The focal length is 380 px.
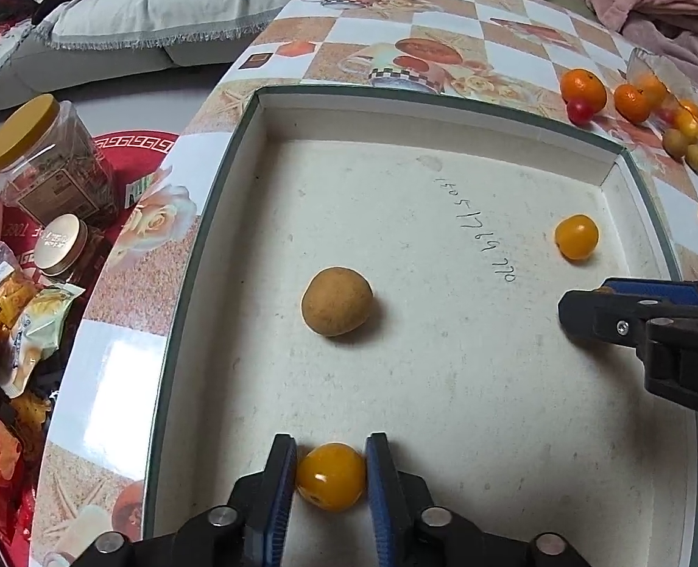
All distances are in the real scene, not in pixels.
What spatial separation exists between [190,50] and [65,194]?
831 millimetres

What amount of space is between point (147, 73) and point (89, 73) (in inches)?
10.96

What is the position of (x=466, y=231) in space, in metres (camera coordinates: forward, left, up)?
(0.168, -0.054, 0.025)

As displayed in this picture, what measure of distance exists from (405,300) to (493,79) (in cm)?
21.3

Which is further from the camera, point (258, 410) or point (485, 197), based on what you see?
point (485, 197)

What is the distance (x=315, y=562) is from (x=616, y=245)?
0.702 feet

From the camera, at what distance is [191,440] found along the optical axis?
0.118m

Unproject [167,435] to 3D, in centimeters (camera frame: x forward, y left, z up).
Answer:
(10.2, 5.8, -4.7)

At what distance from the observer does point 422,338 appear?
0.142 meters

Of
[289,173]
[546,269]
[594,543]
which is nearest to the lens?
[594,543]

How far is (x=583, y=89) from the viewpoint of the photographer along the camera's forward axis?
0.217 meters

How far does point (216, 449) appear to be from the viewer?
12.1cm

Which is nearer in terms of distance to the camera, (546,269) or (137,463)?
(137,463)

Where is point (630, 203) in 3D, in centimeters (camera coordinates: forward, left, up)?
(16.5, -15.6, 5.2)

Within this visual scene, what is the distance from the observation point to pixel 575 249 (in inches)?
6.09

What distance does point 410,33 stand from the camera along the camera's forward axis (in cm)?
27.6

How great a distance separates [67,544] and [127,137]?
590 mm

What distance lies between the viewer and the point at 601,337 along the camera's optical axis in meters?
0.119

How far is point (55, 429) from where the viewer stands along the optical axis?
125 mm

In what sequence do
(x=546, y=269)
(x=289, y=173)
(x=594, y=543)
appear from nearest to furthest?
(x=594, y=543)
(x=546, y=269)
(x=289, y=173)

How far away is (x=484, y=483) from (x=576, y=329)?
0.072 meters

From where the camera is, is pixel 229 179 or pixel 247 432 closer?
pixel 247 432

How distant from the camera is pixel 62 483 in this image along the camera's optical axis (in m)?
0.113
